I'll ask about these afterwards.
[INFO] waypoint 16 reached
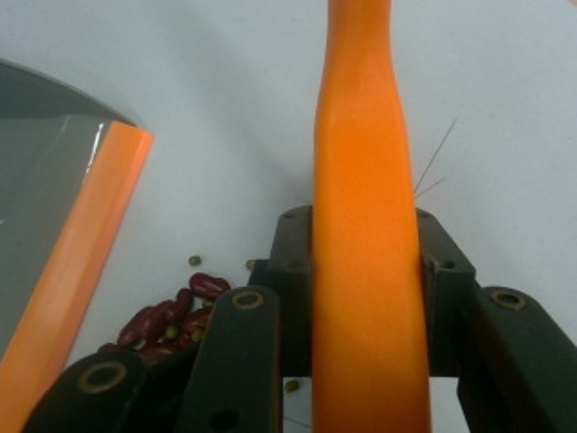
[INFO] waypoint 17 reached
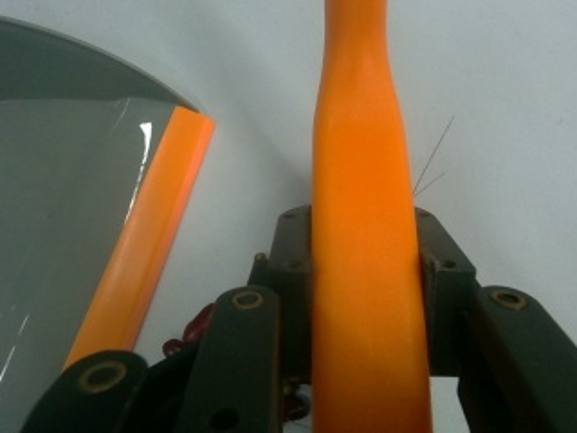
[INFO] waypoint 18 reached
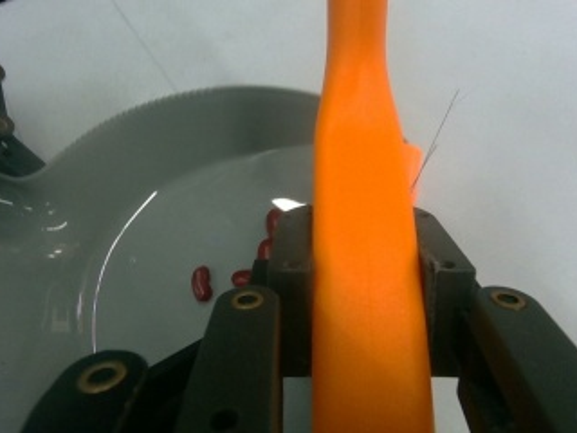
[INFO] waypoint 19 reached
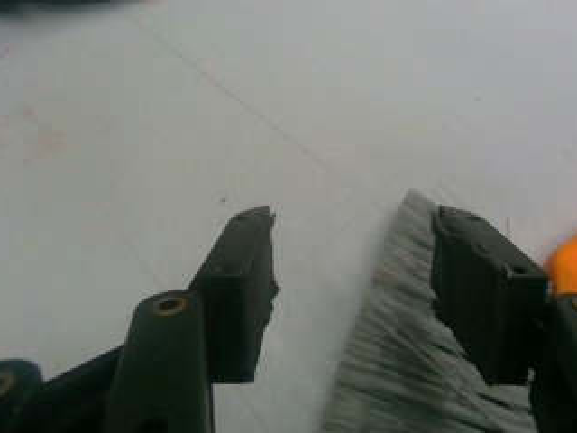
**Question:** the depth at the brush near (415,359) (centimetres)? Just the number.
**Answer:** 13.3

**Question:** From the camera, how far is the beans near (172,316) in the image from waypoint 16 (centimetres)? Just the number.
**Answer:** 13.9

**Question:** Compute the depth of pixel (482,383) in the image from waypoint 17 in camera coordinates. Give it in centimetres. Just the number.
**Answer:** 6.7

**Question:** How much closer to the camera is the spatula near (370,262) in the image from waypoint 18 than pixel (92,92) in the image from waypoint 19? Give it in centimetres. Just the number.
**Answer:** 16.2

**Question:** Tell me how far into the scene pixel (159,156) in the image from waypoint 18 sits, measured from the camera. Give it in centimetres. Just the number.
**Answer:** 19.1

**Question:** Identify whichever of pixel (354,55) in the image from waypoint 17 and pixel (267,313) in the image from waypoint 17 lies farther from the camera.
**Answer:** pixel (354,55) in the image from waypoint 17

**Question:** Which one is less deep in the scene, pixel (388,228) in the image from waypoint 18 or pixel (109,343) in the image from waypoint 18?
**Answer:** pixel (388,228) in the image from waypoint 18

